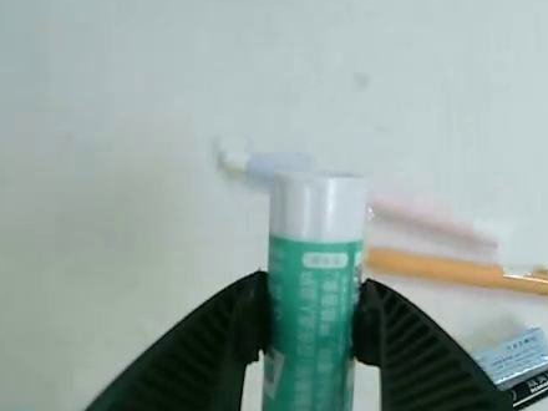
**Between the green-and-white glue stick at <314, 325> and the orange pen at <513, 277>, which is nearer the lens? Reply in plain English.**
The green-and-white glue stick.

**Please give distance of the pink pen at <432, 218> from the small eraser at <513, 354>. Answer in centimetres. Reply in plain English.**
I get 7.4cm.

**How far from the orange pen at <513, 277> is the green-and-white glue stick at <314, 325> (centimetres)? Reply in plain English.**
The distance is about 17.1cm.

**How far are the spot at pixel <414, 133> and the spot at pixel <483, 395> from each other (centimetres)? Reply in plain English.**
I'd say 21.1cm.

**camera to the spot at pixel <65, 136> distance pls
Answer in centimetres. Reply in plain English.**
The camera is 30.6cm from the spot at pixel <65, 136>.

**closer to camera: the small eraser at <513, 354> or the spot at pixel <62, 81>? Reply in plain English.**
It's the small eraser at <513, 354>.

